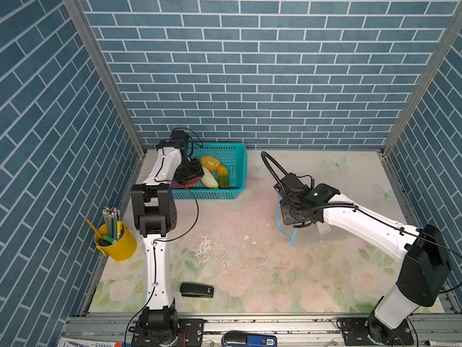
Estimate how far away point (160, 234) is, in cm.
64.7
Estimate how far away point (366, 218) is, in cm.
52.2
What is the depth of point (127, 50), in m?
0.904
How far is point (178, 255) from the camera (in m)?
0.906
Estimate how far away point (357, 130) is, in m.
1.179
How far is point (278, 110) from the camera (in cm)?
109.7
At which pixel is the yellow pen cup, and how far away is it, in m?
(125, 248), 0.824 m
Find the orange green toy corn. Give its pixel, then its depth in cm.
(222, 174), 108.3 cm
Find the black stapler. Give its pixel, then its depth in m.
(188, 289), 0.799 m
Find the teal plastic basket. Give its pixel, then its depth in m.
(234, 156), 1.144 m
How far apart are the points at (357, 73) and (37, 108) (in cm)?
101.8
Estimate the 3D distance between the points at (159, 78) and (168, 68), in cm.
5.6
